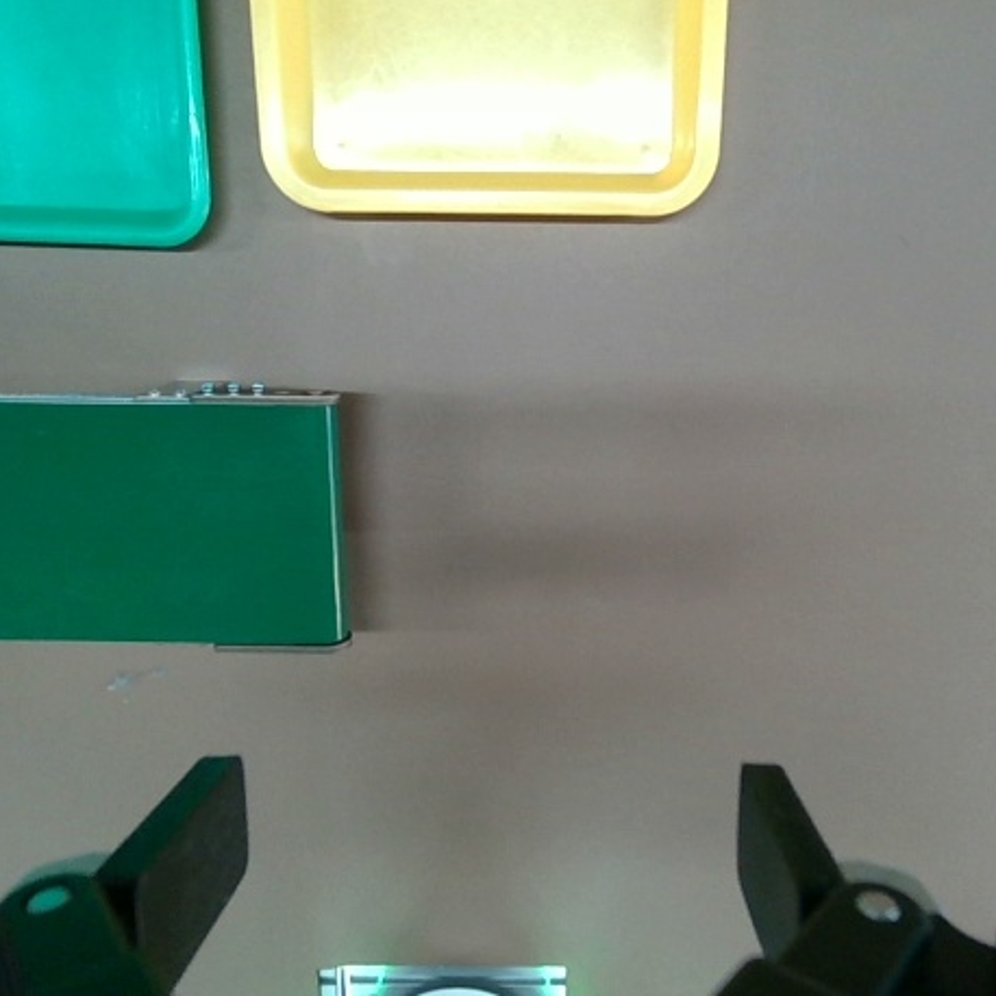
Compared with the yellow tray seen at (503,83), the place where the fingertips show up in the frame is lower.
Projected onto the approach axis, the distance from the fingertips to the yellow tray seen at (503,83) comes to 36.7cm.
